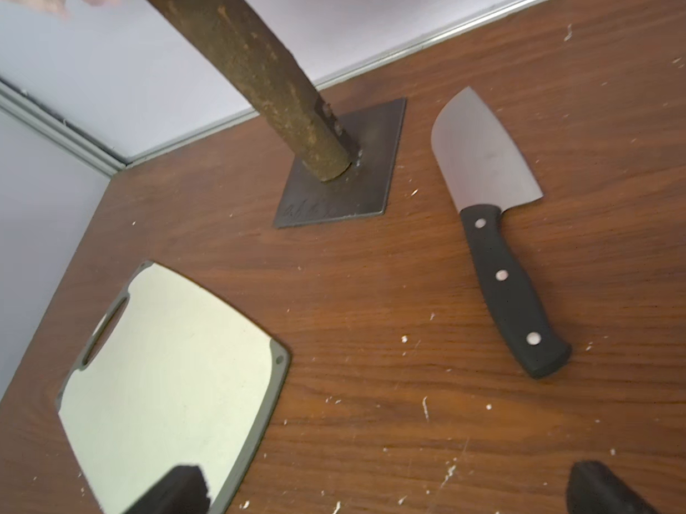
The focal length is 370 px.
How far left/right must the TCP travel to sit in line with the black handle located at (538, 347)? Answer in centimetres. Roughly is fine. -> right: 10 centimetres
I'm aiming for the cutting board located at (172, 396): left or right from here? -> left
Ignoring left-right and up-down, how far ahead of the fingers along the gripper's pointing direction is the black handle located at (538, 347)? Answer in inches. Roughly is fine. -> about 5 inches
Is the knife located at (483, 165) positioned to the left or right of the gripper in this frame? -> right
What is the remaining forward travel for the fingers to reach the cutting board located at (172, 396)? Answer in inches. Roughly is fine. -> about 9 inches
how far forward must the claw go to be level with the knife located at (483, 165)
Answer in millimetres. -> about 271 millimetres
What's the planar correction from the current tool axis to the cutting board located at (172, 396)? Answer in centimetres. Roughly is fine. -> left: 21 centimetres, down: 21 centimetres
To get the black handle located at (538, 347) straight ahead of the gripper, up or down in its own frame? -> down
